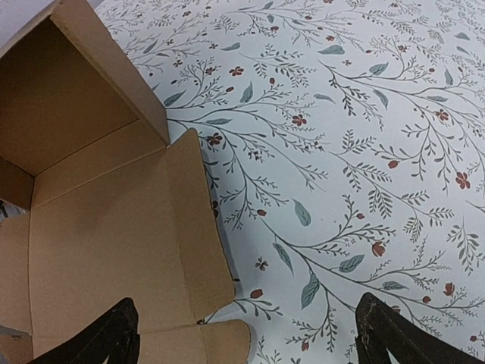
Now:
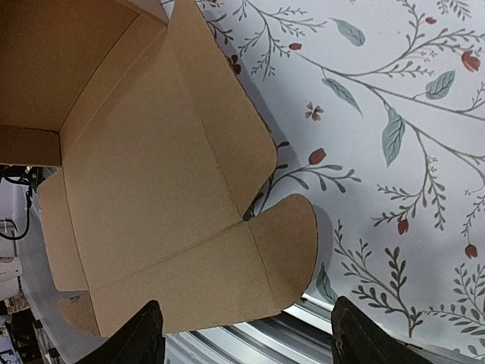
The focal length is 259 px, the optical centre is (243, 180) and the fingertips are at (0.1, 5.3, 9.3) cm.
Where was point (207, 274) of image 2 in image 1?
[161, 354]
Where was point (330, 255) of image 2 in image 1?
[253, 356]
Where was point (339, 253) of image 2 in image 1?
[259, 356]
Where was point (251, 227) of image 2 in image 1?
[202, 330]
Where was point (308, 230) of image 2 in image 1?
[243, 342]
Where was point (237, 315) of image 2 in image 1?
out of view
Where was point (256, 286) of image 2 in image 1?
out of view
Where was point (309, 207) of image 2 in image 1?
[247, 330]
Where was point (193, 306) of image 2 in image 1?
out of view
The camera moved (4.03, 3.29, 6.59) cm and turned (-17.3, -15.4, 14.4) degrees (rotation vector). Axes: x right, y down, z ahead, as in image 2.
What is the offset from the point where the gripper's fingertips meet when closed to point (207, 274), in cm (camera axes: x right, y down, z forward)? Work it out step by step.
Same point in image 1: (161, 354)
Lens distortion: too large to triangulate
Depth ~ 16.9 cm
Right of the camera ~ -2.5 cm
Down from the camera ~ 6.5 cm
From the fingertips = (right, down, depth) - fingertips = (-2.5, 6.5, 16.9) - (0.1, 5.3, 9.3) = (-2.6, 1.2, 7.6) cm
Between the fingers? no
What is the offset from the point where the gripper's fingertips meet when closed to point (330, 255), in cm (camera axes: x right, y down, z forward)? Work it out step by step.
Same point in image 1: (253, 356)
Lens distortion: too large to triangulate
Depth ~ 13.6 cm
Right of the camera ~ 4.9 cm
Down from the camera ~ 4.2 cm
From the fingertips = (right, down, depth) - fingertips = (4.9, 4.2, 13.6) - (0.1, 5.3, 9.3) = (4.8, -1.1, 4.3) cm
Between the fingers? no
